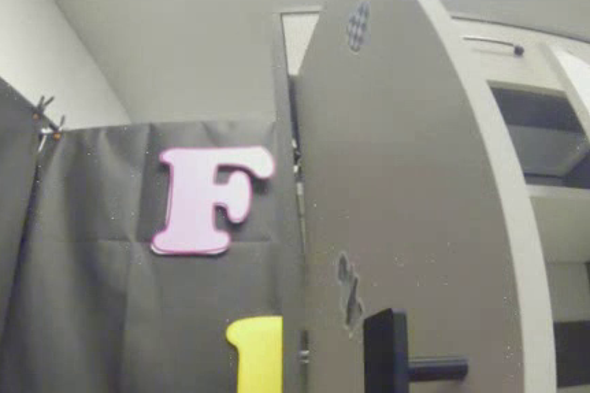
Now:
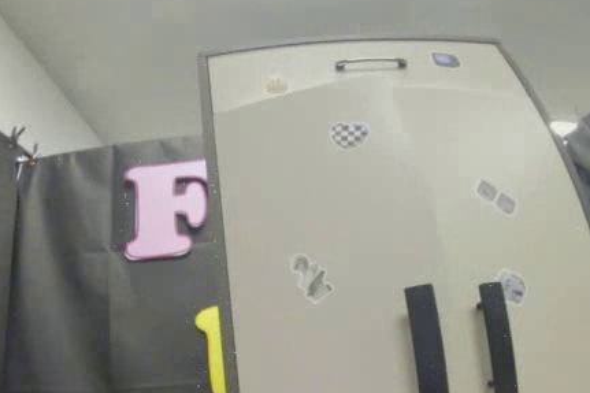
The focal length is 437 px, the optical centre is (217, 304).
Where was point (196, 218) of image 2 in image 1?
[238, 212]
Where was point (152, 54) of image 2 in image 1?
[201, 37]
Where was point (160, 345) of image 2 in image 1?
[182, 357]
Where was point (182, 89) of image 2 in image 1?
[231, 70]
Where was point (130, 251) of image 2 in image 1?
[158, 243]
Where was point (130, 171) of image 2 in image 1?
[167, 153]
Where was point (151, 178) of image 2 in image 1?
[190, 162]
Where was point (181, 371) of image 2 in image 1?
[203, 391]
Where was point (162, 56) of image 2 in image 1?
[211, 40]
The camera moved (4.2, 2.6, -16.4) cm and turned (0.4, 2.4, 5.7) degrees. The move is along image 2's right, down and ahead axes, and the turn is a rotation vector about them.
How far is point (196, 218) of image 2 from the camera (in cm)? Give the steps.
In image 1: (238, 212)
Lens distortion: too large to triangulate
Depth by eye ~ 117.9 cm
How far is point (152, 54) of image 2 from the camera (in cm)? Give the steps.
In image 1: (201, 37)
Lens distortion: too large to triangulate
Depth by eye ~ 230.1 cm
